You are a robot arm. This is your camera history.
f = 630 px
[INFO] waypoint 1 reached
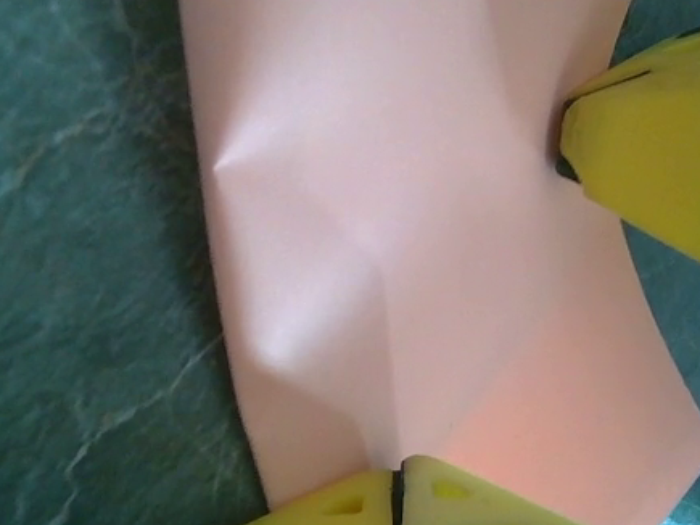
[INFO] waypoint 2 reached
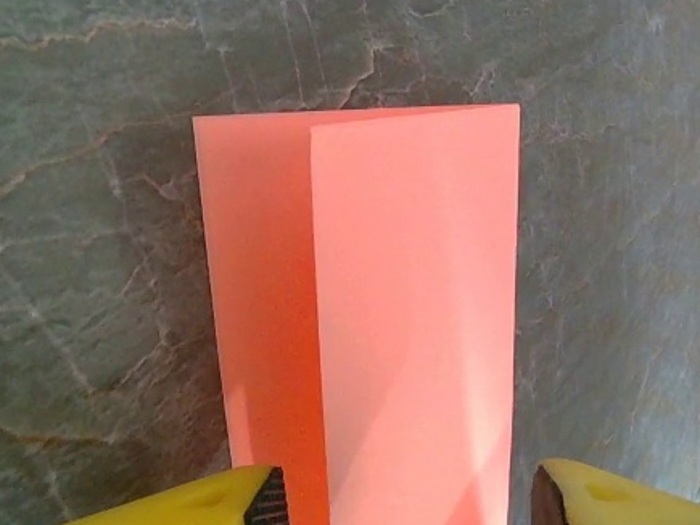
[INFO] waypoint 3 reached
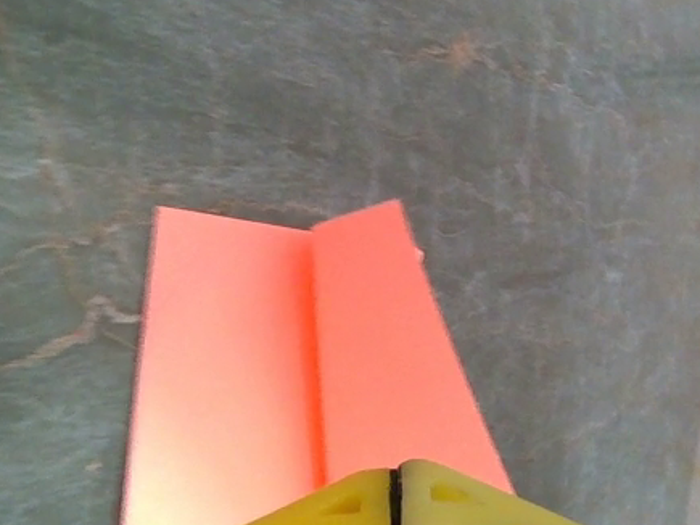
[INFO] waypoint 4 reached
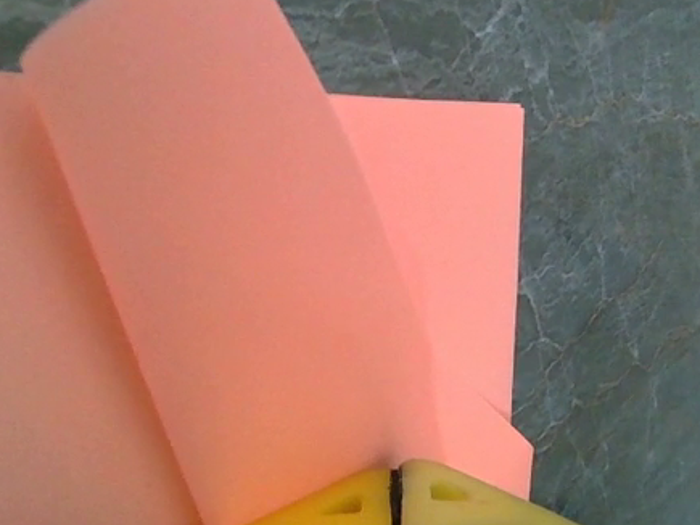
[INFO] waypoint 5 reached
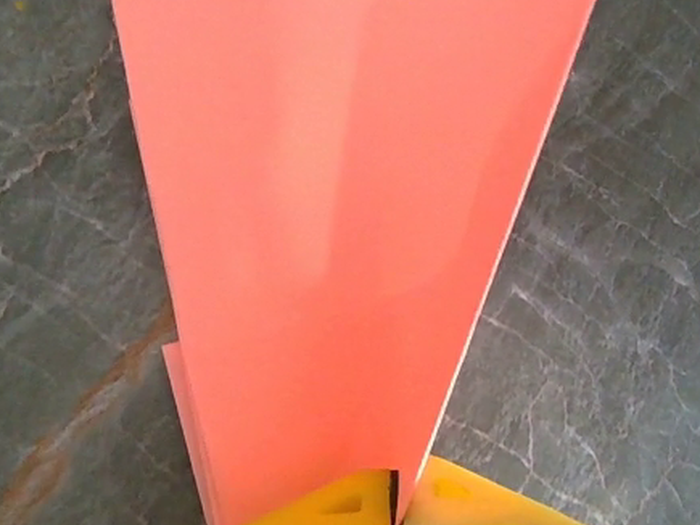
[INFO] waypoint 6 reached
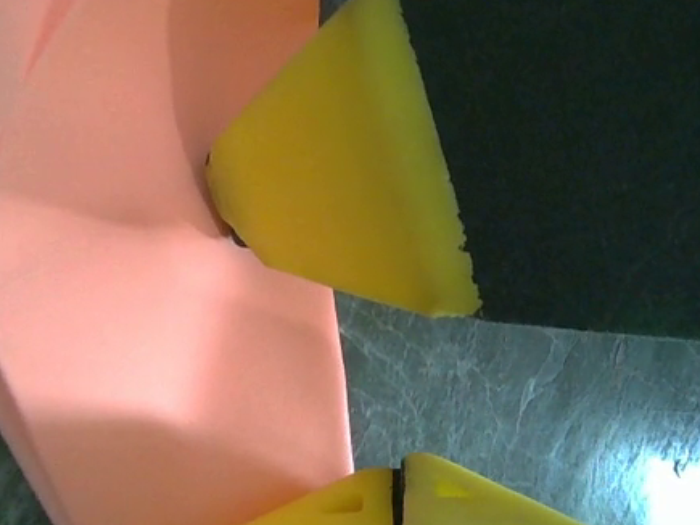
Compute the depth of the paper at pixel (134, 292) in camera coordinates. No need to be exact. About 8 centimetres
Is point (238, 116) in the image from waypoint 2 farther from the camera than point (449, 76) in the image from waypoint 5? No
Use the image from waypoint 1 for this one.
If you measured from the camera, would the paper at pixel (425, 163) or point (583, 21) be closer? The paper at pixel (425, 163)
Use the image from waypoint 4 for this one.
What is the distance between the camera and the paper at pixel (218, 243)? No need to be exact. About 7 centimetres
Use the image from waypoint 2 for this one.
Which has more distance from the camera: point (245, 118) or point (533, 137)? Point (533, 137)
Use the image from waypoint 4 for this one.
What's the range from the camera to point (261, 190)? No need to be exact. About 7 centimetres
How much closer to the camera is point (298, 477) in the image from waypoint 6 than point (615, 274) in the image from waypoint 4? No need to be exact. 4 centimetres
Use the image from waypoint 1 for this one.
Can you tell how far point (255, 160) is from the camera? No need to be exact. About 7 centimetres
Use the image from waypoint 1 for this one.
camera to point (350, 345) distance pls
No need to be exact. About 9 centimetres
